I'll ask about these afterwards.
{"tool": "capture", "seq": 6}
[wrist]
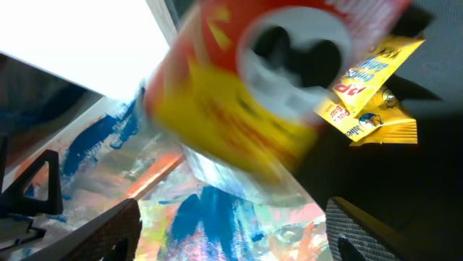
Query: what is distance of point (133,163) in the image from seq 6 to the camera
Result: around 1.162 m
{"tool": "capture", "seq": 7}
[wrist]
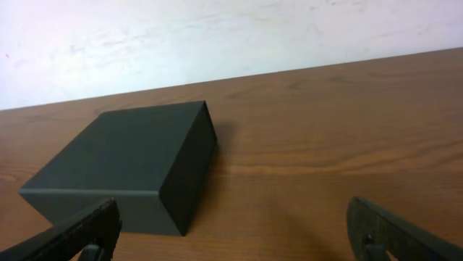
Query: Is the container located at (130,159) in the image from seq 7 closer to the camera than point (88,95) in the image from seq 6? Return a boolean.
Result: true
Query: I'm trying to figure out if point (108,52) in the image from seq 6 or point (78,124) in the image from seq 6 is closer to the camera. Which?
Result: point (108,52) in the image from seq 6
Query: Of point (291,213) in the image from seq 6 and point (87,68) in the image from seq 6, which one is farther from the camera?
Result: point (291,213) in the image from seq 6
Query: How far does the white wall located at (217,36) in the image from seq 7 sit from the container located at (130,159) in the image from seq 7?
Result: around 0.415 m
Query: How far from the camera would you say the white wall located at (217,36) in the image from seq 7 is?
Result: around 0.590 m
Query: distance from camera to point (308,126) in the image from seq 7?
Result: around 0.396 m
